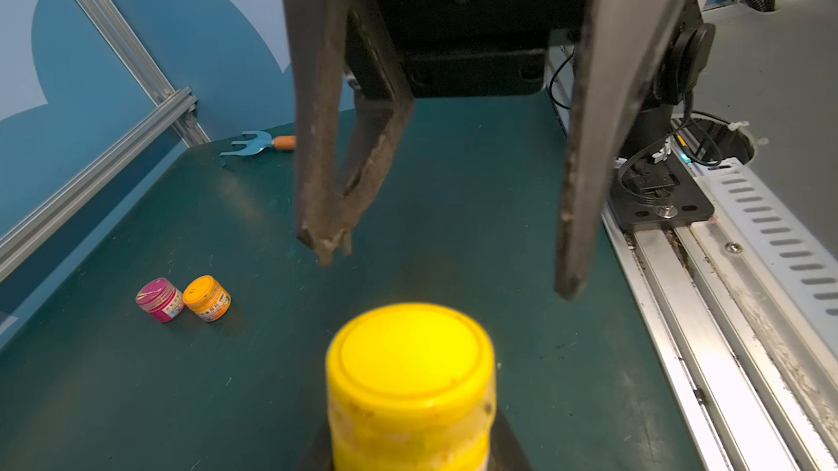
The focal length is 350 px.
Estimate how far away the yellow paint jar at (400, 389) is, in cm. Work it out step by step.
Actual size ≈ 3.1 cm
Edges: (327, 389), (495, 389)
Size in pixels = 495 − 327 = 168 px
Distance from the camera = focal length × actual size ÷ size in pixels = 350 × 3.1 ÷ 168 = 6.5 cm
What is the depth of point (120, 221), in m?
0.552
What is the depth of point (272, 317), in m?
0.335
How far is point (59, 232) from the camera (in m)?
0.477
